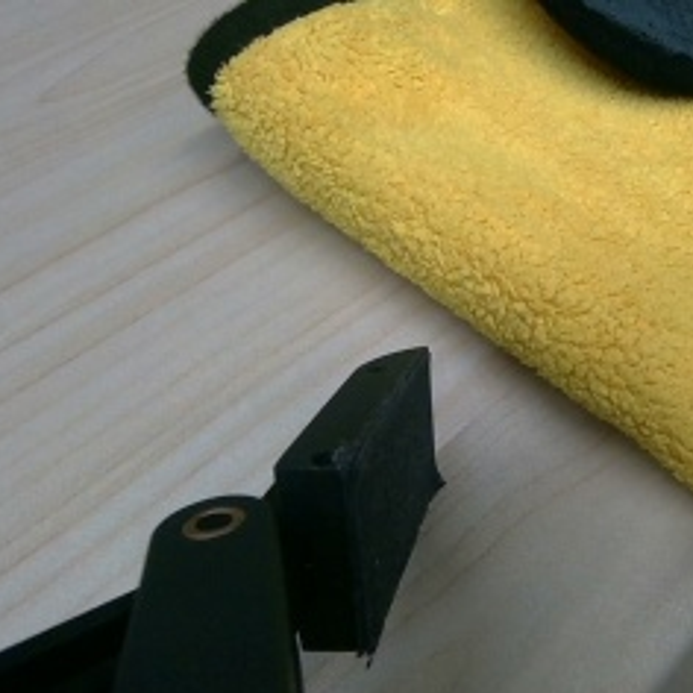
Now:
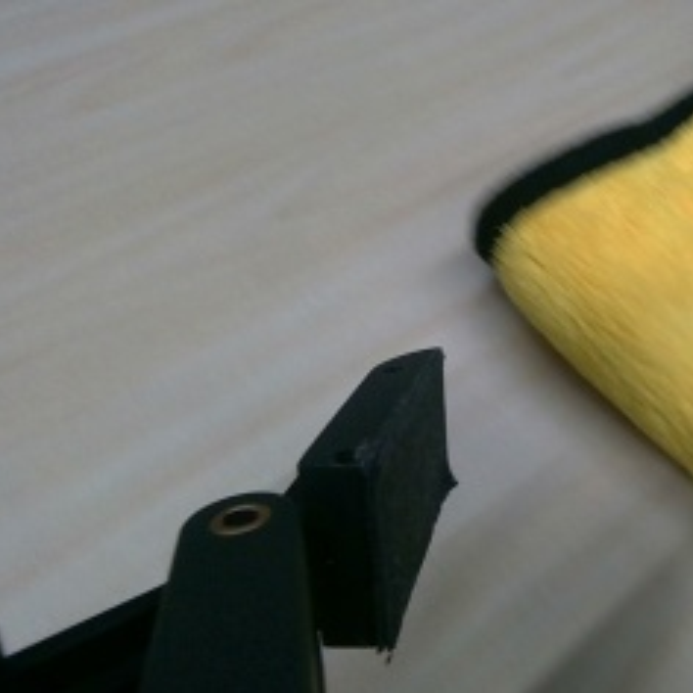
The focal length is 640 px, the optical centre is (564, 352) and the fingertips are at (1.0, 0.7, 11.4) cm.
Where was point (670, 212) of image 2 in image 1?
[428, 66]
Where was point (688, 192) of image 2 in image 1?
[447, 40]
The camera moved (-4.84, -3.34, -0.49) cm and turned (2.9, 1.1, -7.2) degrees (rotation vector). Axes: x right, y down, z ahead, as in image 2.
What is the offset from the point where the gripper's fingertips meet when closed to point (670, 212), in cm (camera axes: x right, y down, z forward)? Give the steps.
Same point in image 1: (428, 66)
Lens distortion: small
With the camera's turn undone = (428, 66) rotated by (-2.9, -1.1, 7.2) degrees = (453, 88)
Disparity in x = 453 - 670 = -217 px
Pixels from centre = 453 - 564 = -111 px
Depth = (focal length × move right - pixels from centre × move ahead) / disparity = (640 × (-4.84) - (-111) × (-0.49)) / (-217) = (-3097.6 - 54.39) / (-217) = -3151.99 / (-217) = 14.5 cm
Right of the camera = (x - centre x) × depth / focal length = (670 - 564) × 14.5 / 640 = 2.4 cm
Down from the camera = (y - centre y) × depth / focal length = (212 - 352) × 14.5 / 640 = -3.2 cm
Offset = (right, down, depth) - fingertips = (2.4, -3.2, 14.5) - (1.0, 0.7, 11.4) = (1.4, -3.9, 3.1) cm
Would closing now pinch that exact spot? no
